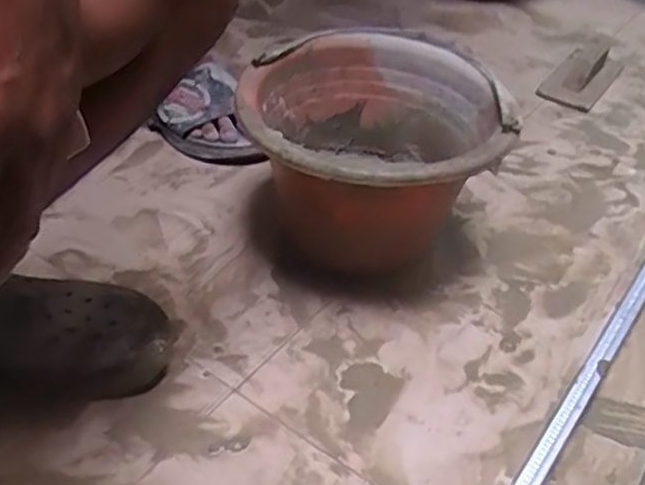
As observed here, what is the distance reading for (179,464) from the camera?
0.531 meters

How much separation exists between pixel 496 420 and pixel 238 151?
41.7 centimetres

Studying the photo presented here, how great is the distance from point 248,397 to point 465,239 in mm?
296

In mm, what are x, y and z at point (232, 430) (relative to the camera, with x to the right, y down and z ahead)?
(-71, 148, 556)

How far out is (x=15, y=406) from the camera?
1.798 feet

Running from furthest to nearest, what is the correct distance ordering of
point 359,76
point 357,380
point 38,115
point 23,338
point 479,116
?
point 359,76 > point 479,116 > point 357,380 > point 23,338 > point 38,115

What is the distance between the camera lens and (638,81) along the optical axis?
3.473 feet

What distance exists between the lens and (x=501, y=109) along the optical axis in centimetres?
61.9

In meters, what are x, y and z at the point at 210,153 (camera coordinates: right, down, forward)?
(-0.129, -0.103, 0.817)

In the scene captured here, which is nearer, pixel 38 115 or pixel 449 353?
pixel 38 115

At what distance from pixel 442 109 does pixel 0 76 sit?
0.523 metres

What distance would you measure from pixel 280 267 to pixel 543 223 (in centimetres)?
29.9

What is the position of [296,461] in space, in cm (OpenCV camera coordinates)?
(-2.0, 16.8, 54.1)

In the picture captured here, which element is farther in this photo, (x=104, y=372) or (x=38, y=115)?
(x=104, y=372)

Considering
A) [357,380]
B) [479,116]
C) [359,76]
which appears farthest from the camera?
[359,76]

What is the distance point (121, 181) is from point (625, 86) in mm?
786

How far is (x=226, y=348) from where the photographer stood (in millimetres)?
614

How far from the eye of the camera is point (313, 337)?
0.632 metres

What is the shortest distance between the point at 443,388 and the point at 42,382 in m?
0.326

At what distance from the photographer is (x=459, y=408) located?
588mm

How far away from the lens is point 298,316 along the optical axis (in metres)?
0.647

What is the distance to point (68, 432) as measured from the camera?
54.3cm
